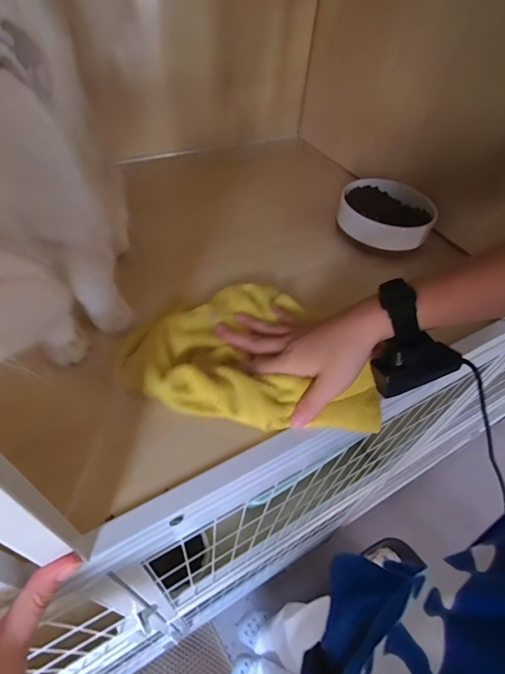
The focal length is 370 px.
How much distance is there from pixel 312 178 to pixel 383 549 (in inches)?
47.14

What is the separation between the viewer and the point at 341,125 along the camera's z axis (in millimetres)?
759

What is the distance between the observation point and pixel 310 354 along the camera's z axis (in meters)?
0.334

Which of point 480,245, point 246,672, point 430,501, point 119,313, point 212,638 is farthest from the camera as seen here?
point 430,501

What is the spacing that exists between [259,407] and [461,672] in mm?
204

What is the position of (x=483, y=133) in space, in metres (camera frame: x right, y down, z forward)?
(0.269, -0.237, 0.436)

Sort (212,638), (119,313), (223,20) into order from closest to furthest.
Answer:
(119,313), (223,20), (212,638)

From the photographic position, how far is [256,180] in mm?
897

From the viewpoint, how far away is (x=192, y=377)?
337mm

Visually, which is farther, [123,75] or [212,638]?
[212,638]

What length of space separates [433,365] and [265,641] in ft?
3.405

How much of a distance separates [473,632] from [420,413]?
0.380 meters

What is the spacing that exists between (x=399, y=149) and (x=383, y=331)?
1.539ft

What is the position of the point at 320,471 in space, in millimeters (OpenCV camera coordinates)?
(89, 176, 490)

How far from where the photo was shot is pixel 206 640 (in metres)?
1.227

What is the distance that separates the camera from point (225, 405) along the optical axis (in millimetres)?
334

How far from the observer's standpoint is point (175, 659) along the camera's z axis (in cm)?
117.7

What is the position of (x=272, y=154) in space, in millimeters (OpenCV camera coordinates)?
(44, -409, 836)

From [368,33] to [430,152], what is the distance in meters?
0.226

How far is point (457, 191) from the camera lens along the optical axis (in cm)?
58.3

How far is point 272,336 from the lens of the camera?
38.7 centimetres

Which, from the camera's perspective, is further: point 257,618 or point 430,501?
point 430,501

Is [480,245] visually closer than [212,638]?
Yes
